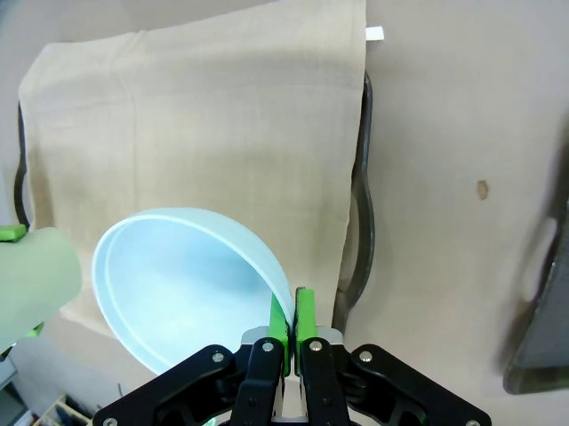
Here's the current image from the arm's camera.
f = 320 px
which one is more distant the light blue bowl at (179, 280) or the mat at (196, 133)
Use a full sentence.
Out of the light blue bowl at (179, 280) and the mat at (196, 133), the one further from the camera is the mat.
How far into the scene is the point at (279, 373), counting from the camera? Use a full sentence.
Looking through the camera, the point at (279, 373) is about 9.3 cm away.
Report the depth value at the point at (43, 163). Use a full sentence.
The depth of the point at (43, 163) is 30.5 cm.
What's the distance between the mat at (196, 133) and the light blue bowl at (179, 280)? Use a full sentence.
Taking depth into account, the mat at (196, 133) and the light blue bowl at (179, 280) are 13.7 cm apart.
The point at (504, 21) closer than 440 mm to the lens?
yes
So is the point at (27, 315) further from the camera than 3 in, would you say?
yes
